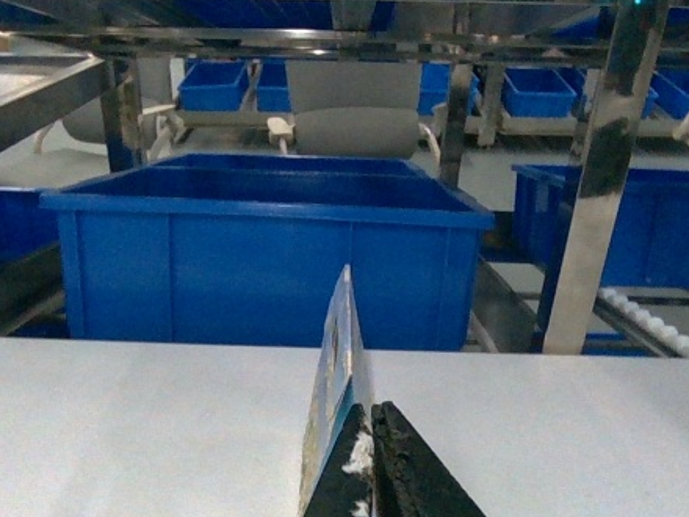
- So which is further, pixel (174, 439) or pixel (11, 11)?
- pixel (11, 11)
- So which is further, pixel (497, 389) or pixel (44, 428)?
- pixel (497, 389)
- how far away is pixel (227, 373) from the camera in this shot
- around 566 mm
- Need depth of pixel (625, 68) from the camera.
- around 504 mm
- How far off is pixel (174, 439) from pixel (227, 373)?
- around 94 mm
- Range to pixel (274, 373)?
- around 569 mm
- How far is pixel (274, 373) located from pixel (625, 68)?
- around 385 mm
